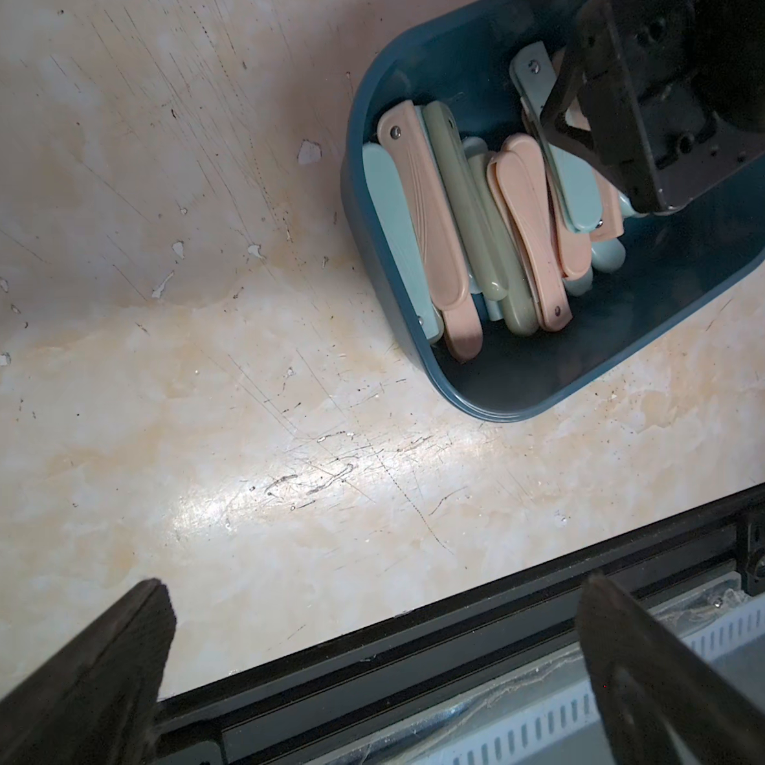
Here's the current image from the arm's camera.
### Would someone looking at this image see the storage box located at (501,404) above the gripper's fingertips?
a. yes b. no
a. yes

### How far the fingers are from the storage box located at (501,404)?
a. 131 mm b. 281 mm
a. 131 mm

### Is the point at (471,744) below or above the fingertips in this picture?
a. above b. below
b. below

